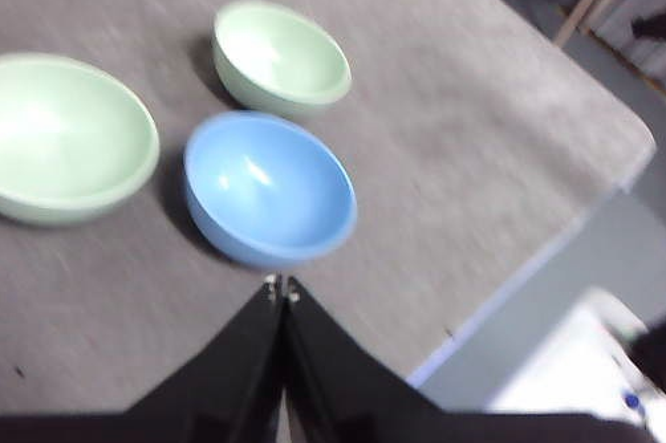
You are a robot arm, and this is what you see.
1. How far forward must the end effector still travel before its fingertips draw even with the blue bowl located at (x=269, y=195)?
35.3 centimeters.
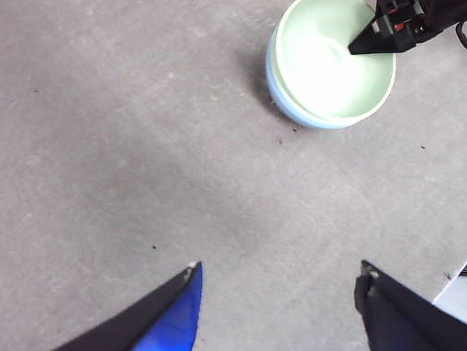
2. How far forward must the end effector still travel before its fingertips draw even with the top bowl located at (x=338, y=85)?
39.2 centimeters.
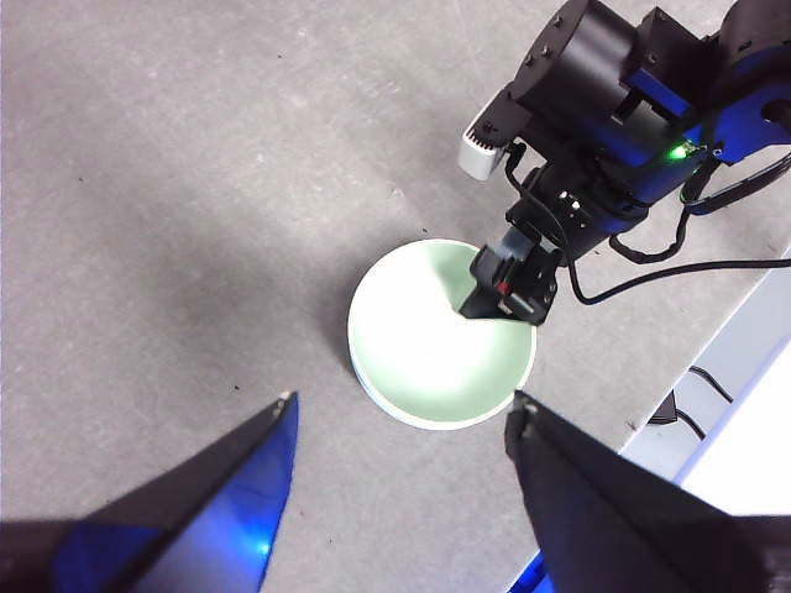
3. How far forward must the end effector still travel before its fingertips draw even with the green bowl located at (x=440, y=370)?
29.3 centimeters.
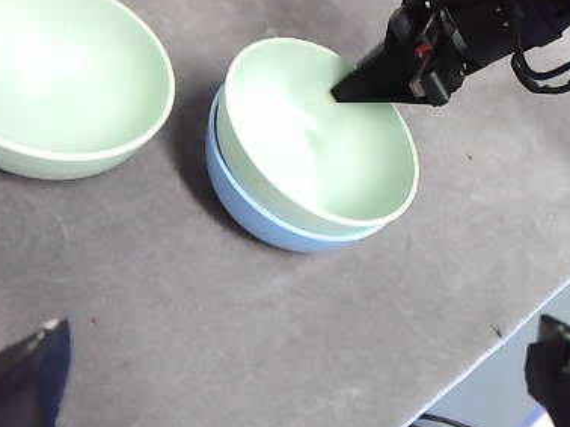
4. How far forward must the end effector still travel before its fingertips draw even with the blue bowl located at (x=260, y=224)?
26.5 centimeters.
